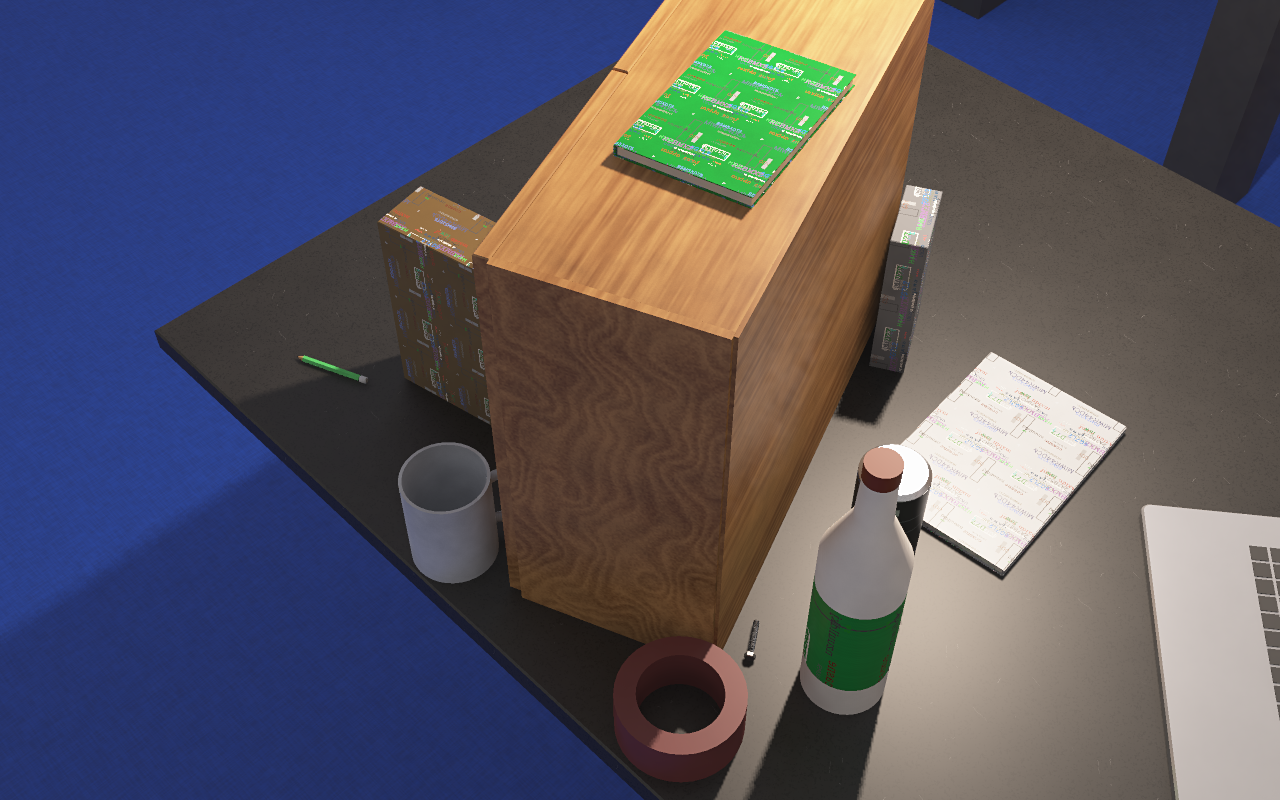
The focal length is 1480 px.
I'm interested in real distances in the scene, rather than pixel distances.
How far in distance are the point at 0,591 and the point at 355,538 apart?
59.3 centimetres

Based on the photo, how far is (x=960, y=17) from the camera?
3.597 m

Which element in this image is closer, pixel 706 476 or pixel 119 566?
pixel 706 476

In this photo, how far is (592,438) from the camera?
1.151 m

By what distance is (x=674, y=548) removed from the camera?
121.1 cm

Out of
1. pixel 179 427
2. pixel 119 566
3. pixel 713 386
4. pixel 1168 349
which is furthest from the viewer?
pixel 179 427

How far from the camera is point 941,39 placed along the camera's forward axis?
3.536 m

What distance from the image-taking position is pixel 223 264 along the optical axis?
9.895 ft

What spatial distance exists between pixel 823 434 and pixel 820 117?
43.6 centimetres

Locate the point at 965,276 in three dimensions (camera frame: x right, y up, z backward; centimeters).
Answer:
(36.5, 13.8, -165.7)

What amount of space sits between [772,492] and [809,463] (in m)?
0.159

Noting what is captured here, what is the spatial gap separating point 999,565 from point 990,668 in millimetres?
109

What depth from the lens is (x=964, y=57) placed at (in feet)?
11.443

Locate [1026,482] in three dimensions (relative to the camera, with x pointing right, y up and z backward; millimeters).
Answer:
(379, -81, -1449)

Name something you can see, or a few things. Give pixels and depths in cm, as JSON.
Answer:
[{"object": "box", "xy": [905, 277], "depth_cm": 146.0}]

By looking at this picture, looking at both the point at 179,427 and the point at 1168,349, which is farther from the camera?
the point at 179,427

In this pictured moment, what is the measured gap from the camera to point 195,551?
2.538 metres

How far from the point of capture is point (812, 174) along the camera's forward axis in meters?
1.122
